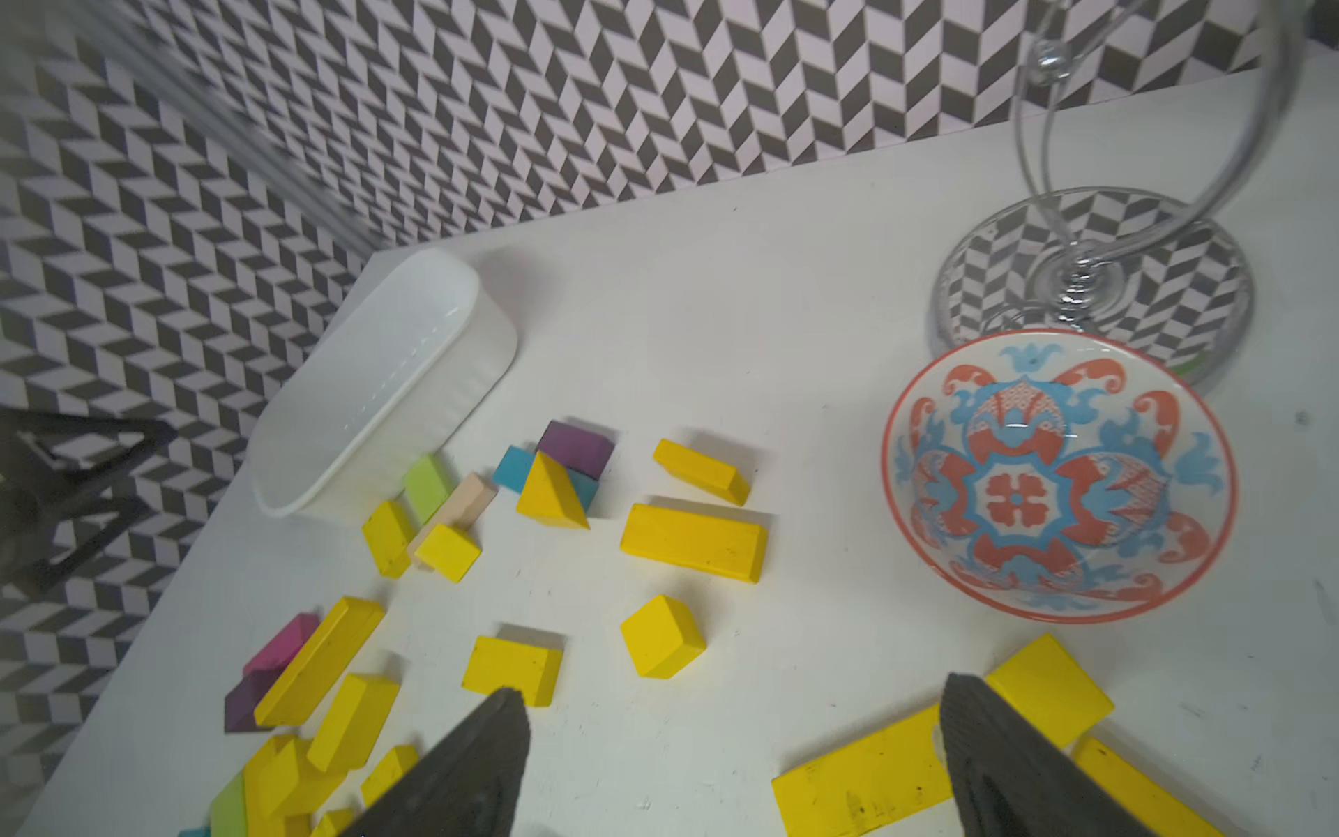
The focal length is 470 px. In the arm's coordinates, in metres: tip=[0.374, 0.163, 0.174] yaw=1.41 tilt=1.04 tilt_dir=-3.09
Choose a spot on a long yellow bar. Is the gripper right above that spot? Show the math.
Long yellow bar: at (863, 780)
Spot straight below the gripper: (823, 721)
Offset right in the picture: about 0.017 m
Offset up in the picture: about -0.022 m
Picture right, in the arm's axes = (cos(yaw), sin(yaw)) = (cos(1.41), sin(1.41)) = (0.160, 0.987)
Picture up, in the arm's axes = (-sin(yaw), cos(yaw)) = (-0.987, 0.160)
Move = offset right * picture right + offset up * picture up = 0.017 * (0.160, 0.987) + (-0.022) * (-0.987, 0.160) = (0.024, 0.013) m
Goal = tip + move = (0.374, 0.163) + (0.024, 0.013) = (0.398, 0.176) m
Length of the move = sqrt(0.024^2 + 0.013^2) = 0.027 m
Lined up (within 0.02 m)? 0.027 >= 0.02, so no
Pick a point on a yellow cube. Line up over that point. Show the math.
Yellow cube: at (662, 637)
Spot straight below the gripper: (823, 721)
Offset right in the picture: about -0.076 m
Offset up in the picture: about 0.035 m
Picture right, in the arm's axes = (cos(yaw), sin(yaw)) = (cos(1.41), sin(1.41)) = (0.160, 0.987)
Picture up, in the arm's axes = (-sin(yaw), cos(yaw)) = (-0.987, 0.160)
Move = offset right * picture right + offset up * picture up = -0.076 * (0.160, 0.987) + 0.035 * (-0.987, 0.160) = (-0.047, -0.069) m
Goal = tip + move = (0.374, 0.163) + (-0.047, -0.069) = (0.327, 0.094) m
Length of the move = sqrt((-0.047)^2 + (-0.069)^2) = 0.083 m
Already lined up (within 0.02 m)? 0.083 >= 0.02, so no
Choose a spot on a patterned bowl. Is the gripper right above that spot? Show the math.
Patterned bowl: at (1058, 478)
Spot straight below the gripper: (823, 721)
Offset right in the picture: about 0.127 m
Offset up in the picture: about 0.096 m
Picture right, in the arm's axes = (cos(yaw), sin(yaw)) = (cos(1.41), sin(1.41)) = (0.160, 0.987)
Picture up, in the arm's axes = (-sin(yaw), cos(yaw)) = (-0.987, 0.160)
Move = offset right * picture right + offset up * picture up = 0.127 * (0.160, 0.987) + 0.096 * (-0.987, 0.160) = (-0.074, 0.141) m
Goal = tip + move = (0.374, 0.163) + (-0.074, 0.141) = (0.300, 0.304) m
Length of the move = sqrt((-0.074)^2 + 0.141^2) = 0.159 m
Lined up (within 0.02 m)? 0.159 >= 0.02, so no
